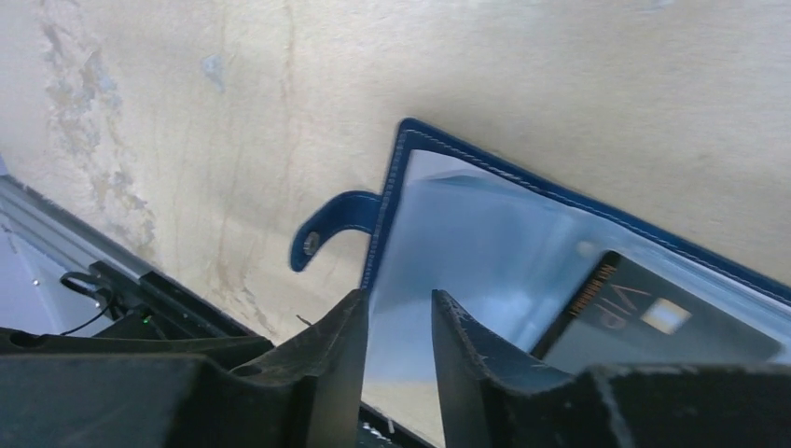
(1) Would a gripper starting at the right edge of the image have less or more risk of hitting the card holder @ <597, 289> than one at the left edge?
Solution: More.
(2) If the gripper moved right, as seen from its wrist camera, would that carry it toward the dark card @ <632, 319>?
Solution: Yes.
(3) If the gripper swept sideways toward the dark card @ <632, 319>, which of its sides, right or left, would the gripper reach last, as seen from the camera?
Solution: Right.
